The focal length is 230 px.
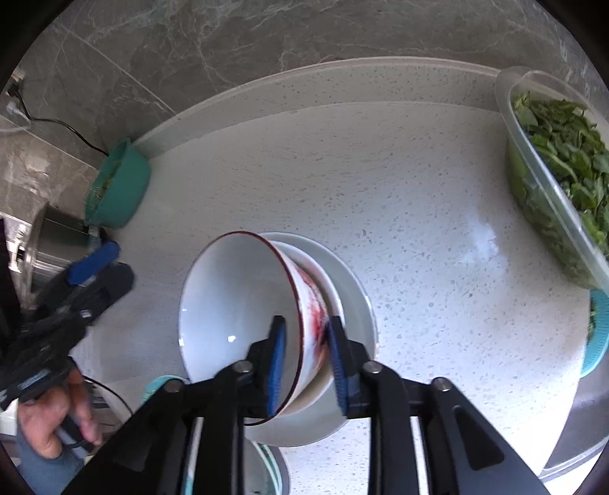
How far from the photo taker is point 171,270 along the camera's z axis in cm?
27.2

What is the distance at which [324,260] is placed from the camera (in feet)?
0.458

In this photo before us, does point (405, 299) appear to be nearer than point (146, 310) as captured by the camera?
Yes

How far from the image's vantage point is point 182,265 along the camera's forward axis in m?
0.263

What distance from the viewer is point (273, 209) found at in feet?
0.758

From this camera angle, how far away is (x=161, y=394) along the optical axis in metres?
0.061

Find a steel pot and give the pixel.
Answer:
[50, 240]

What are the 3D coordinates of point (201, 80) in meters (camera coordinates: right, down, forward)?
(-0.140, -0.244, 0.216)

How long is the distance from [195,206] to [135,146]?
26.7cm

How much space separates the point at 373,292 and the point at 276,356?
10.9 cm

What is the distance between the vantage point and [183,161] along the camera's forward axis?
1.084ft

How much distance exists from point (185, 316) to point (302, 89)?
0.879ft

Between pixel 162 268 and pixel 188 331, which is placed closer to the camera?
pixel 188 331

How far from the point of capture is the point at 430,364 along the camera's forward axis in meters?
0.146

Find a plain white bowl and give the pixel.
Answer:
(354, 301)

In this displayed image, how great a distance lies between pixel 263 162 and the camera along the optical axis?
0.254m

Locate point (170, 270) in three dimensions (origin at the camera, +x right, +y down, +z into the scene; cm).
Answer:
(-17.9, 1.0, 27.2)

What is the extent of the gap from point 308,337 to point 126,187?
41.5cm

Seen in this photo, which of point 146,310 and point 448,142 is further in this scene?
point 146,310
